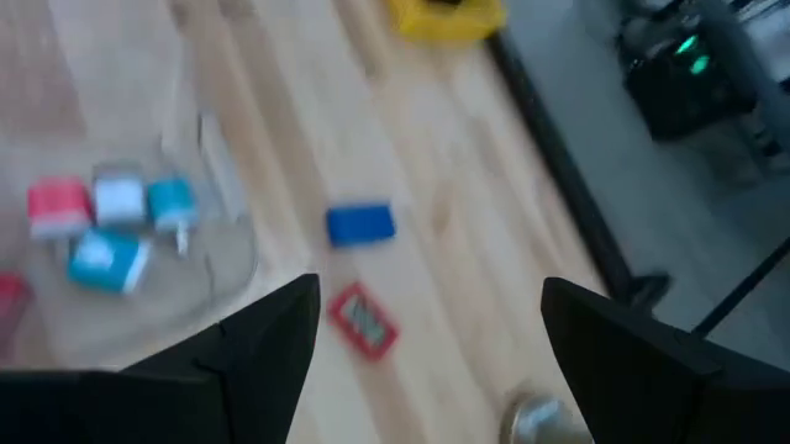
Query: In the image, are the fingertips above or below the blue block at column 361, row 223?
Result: below
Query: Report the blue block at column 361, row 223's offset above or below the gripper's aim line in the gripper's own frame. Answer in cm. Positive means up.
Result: -7
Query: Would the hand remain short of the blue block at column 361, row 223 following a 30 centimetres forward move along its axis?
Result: no
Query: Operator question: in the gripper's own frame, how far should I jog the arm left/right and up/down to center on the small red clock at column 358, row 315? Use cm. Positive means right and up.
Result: [-4, -14]
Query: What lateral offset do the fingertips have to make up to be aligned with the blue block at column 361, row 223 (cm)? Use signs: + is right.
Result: -4
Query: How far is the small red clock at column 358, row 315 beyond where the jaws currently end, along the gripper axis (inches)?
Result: 8
